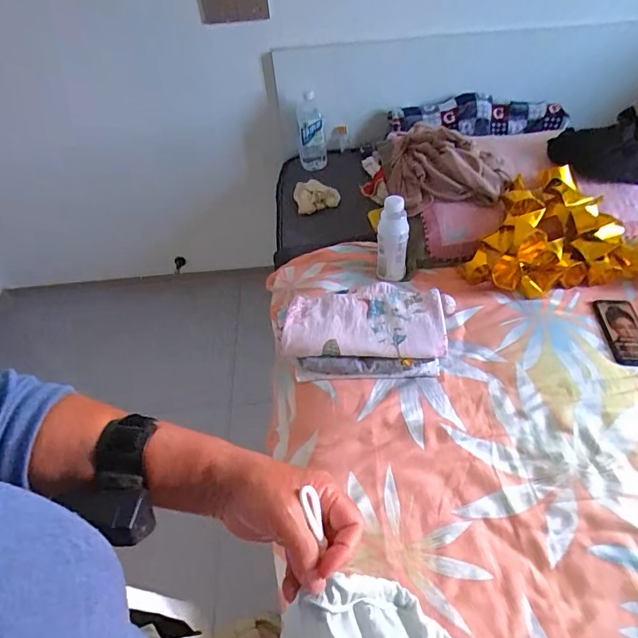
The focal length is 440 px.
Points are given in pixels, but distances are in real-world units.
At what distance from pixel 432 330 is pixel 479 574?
37.1cm

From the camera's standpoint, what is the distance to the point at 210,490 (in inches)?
13.25

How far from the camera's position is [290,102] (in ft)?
3.70

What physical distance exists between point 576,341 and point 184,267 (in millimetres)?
1268

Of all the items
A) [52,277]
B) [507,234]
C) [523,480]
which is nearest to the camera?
[523,480]

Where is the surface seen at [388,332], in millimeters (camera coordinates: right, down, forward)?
(124, 24, 773)

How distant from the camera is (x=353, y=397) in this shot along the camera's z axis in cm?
76.0

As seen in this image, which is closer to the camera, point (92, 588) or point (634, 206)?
point (92, 588)

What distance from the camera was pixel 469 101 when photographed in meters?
1.15

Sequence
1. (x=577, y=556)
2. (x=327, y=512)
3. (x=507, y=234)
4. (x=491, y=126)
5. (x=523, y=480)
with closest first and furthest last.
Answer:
(x=327, y=512), (x=577, y=556), (x=523, y=480), (x=507, y=234), (x=491, y=126)

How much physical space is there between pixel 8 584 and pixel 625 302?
1010mm

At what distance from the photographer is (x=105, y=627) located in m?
0.21

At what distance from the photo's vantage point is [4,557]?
19.5 cm

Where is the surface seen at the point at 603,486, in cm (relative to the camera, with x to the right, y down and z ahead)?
(42.9, 25.2, 65.6)

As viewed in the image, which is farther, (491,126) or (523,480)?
(491,126)

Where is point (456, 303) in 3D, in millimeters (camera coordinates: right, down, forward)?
(273, -31, 866)

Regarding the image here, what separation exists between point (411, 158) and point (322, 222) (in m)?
0.29

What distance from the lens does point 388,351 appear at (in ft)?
2.50

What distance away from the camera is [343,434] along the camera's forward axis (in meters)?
0.73

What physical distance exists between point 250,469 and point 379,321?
0.49m

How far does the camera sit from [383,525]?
2.119 ft

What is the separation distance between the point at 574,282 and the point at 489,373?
0.949 feet

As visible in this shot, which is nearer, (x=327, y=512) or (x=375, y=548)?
(x=327, y=512)
